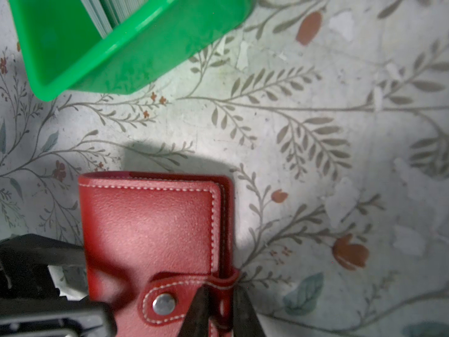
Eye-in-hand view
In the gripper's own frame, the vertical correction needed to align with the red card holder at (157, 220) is 1.2 in up.
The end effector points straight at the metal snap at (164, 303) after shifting 1.0 in left and 0.0 in down.
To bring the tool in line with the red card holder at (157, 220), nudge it left.
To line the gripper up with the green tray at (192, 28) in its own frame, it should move 0.4 in left and 3.9 in up.
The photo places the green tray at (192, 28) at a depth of 2.9 in.
